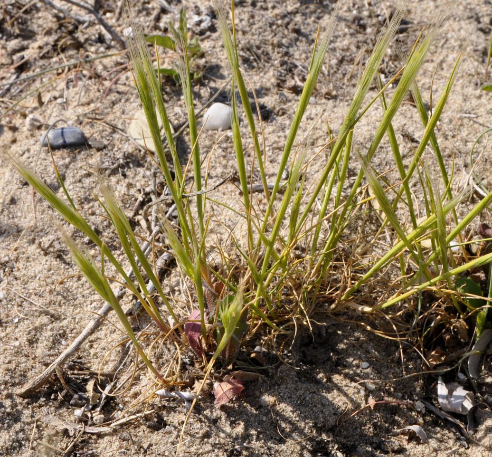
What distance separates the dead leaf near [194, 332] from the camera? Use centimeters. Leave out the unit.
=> 23.6
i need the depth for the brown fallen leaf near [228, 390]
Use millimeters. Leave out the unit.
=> 236
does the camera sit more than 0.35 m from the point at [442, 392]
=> No.
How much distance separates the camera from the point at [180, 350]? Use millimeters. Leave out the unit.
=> 243
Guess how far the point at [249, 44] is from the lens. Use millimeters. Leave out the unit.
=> 348
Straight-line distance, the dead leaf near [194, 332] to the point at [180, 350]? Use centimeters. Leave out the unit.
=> 1.1
